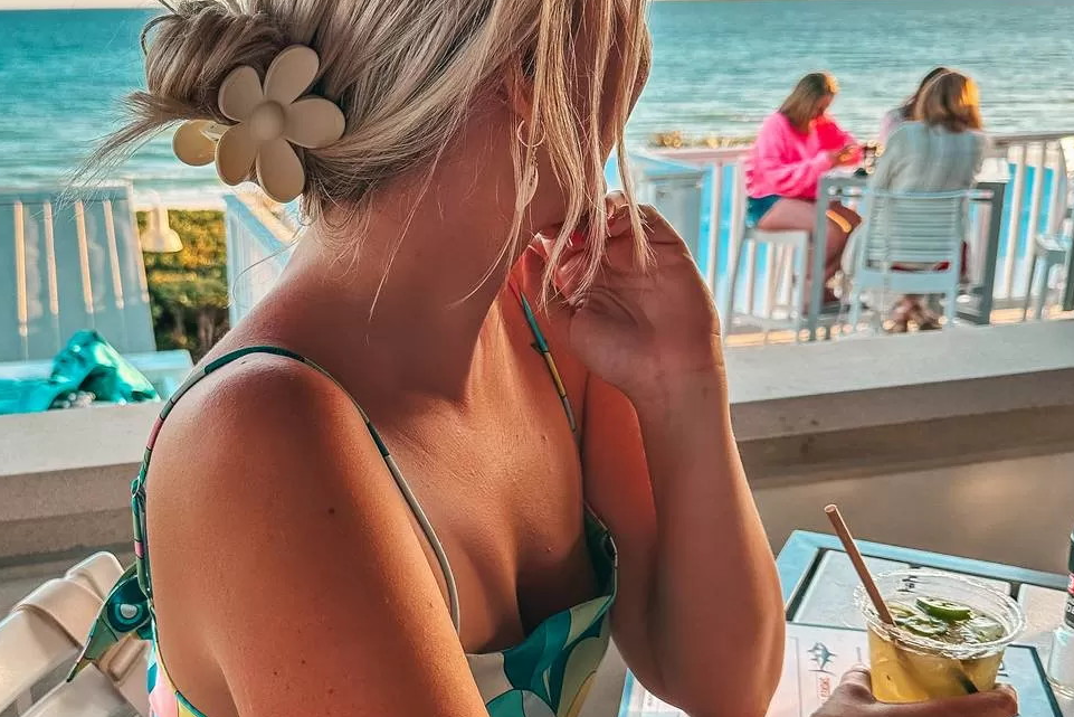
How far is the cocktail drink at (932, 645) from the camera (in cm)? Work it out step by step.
Edges: (865, 627), (1021, 627)
Physical size ≈ 12.7 cm
Size in pixels = 1021 − 865 = 156 px
Focal length ≈ 1120 px
Depth = focal length × physical size / size in pixels = 1120 × 12.7 / 156 = 91.2 cm
